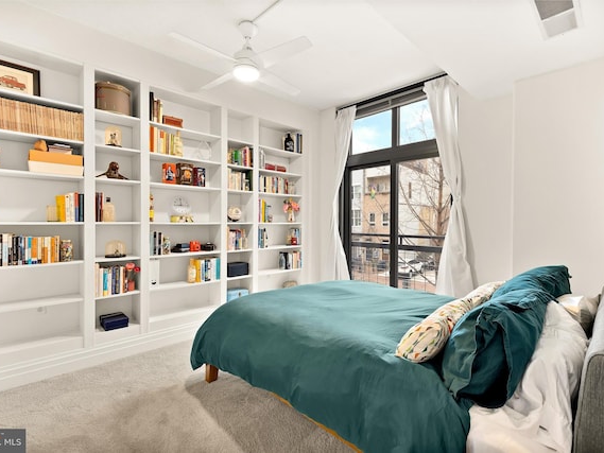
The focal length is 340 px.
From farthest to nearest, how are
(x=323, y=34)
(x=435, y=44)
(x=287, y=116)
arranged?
(x=287, y=116), (x=323, y=34), (x=435, y=44)

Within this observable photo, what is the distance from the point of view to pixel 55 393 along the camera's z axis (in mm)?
2364

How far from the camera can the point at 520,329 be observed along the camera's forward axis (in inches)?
50.6

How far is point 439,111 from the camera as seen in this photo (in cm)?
364

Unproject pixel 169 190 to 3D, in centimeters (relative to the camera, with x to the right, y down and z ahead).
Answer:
(-145, -39, 367)

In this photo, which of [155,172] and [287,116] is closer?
[155,172]

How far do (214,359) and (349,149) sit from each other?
3368 millimetres

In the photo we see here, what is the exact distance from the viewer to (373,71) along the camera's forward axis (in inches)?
144

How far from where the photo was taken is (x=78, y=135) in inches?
110

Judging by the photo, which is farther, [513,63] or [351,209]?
[351,209]

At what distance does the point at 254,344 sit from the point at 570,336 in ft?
4.98

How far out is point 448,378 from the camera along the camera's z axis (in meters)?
1.36

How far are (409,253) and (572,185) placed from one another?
1702mm

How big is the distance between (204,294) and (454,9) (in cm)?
352

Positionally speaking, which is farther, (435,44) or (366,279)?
(366,279)

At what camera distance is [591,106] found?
2762mm

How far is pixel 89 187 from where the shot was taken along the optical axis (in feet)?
9.35

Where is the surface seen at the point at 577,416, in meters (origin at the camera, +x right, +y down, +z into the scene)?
(0.83, 0.57, 1.05)

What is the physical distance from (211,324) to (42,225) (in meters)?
1.73

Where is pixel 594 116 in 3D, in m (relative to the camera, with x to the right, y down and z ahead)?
(2.29, -0.87, 2.75)

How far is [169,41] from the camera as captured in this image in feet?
10.2

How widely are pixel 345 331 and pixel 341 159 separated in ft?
10.4

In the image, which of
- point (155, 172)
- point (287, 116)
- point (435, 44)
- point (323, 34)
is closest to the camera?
point (435, 44)
